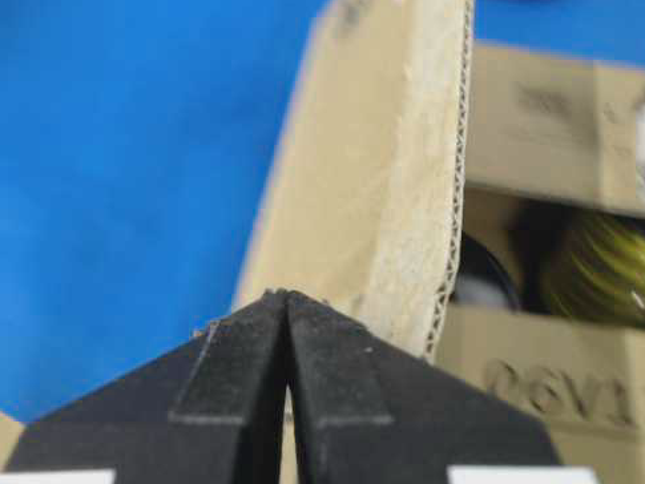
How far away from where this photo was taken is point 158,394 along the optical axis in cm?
10.6

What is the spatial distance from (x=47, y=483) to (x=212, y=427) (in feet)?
0.068

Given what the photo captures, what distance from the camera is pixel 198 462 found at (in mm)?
88

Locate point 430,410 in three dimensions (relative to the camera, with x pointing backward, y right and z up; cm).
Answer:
(-9.9, 1.2, -1.9)

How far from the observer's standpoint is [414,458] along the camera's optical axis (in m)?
0.087

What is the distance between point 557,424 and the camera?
0.778 feet

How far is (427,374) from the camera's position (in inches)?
4.39

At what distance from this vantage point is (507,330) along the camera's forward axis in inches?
10.17

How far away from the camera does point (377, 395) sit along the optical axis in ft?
0.343

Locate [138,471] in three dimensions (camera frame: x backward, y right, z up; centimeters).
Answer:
(-8.5, -1.8, -2.3)

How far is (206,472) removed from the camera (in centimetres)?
8.6

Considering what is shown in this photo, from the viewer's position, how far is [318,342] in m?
0.126

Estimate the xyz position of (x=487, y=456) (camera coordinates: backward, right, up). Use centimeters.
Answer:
(-8.6, 1.6, -2.1)
